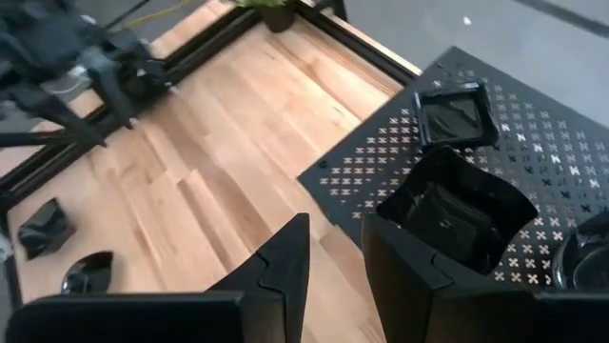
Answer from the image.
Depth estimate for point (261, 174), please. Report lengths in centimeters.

Around 51.2 cm

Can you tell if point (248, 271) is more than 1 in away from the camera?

Yes

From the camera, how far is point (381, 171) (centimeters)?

Around 29.8 cm

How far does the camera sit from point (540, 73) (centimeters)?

Around 138.6 cm

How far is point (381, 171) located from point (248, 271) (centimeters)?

Around 24.8 cm

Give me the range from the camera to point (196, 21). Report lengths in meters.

Around 0.745 m

